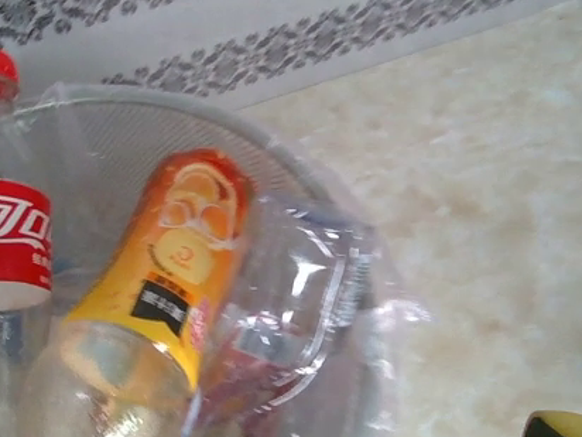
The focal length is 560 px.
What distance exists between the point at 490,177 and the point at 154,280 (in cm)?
49.9

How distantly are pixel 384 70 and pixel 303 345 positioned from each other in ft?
1.78

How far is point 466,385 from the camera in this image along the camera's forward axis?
20.25 inches

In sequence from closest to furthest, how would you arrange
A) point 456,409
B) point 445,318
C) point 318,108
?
point 456,409, point 445,318, point 318,108

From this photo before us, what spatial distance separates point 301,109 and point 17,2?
0.33 metres

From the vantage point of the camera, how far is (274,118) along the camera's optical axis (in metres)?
0.66

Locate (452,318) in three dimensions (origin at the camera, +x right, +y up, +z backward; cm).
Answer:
(15.4, -9.7, -54.7)

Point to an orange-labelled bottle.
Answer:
(175, 256)

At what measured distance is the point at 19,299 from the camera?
227 millimetres

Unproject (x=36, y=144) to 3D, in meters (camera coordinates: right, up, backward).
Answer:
(-0.142, 0.041, -0.299)

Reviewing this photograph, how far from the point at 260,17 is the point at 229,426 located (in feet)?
1.44

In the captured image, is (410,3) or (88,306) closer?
(88,306)

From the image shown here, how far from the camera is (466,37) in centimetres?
74.9

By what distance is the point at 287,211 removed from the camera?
0.790ft

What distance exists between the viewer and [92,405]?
0.648 ft

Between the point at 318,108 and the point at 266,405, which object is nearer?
the point at 266,405

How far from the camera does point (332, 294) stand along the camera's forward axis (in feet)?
0.75

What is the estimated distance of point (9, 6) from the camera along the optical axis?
0.43 meters

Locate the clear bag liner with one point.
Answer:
(355, 269)
